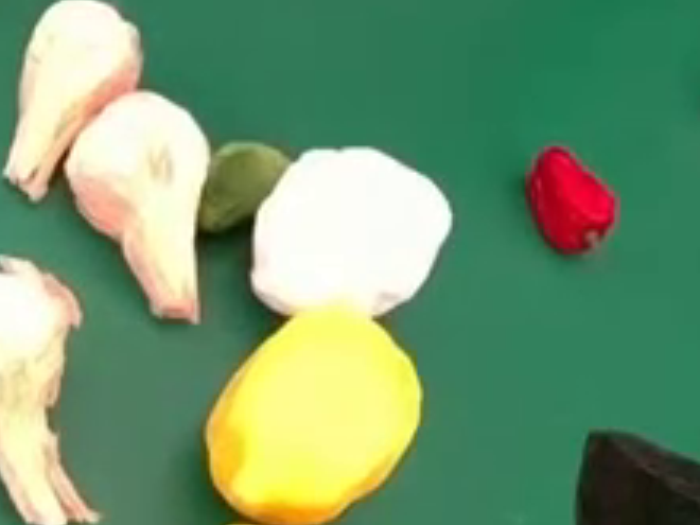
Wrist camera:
Using depth, how far is the surface at (128, 49) from the surface at (418, 268)? Tell me briefly.
~0.111 m
Quick one: depth of the surface at (357, 373)? Tell me briefly.
The surface at (357, 373) sits about 0.268 m away.
Quick one: depth of the surface at (354, 517)? Tell me briefly.
It's 0.298 m away.
camera to the surface at (418, 268) distance pls
Tell me briefly.
Approximately 0.307 m.
